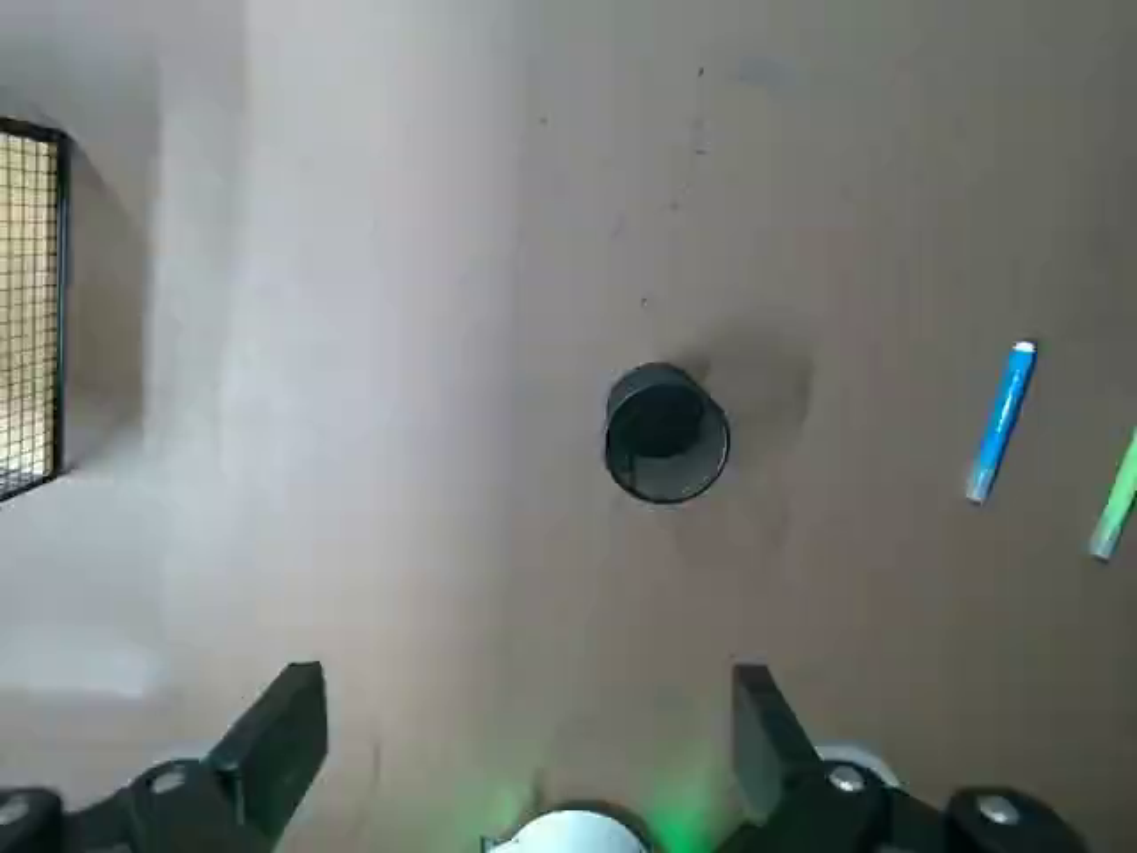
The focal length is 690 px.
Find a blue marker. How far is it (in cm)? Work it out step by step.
Position in the image: (1020, 363)
Endpoints: (974, 502), (1028, 342)
Span in pixels = √((1028 − 974)² + (502 − 342)²) = 169 px
Real span ≈ 13.8 cm
Depth = focal length × real span ÷ span in pixels = 690 × 13.8 ÷ 169 = 56.3 cm
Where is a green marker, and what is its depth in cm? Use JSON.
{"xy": [1107, 532], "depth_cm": 58.3}
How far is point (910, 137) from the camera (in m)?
0.51
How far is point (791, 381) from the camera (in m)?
0.56
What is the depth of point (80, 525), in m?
0.63
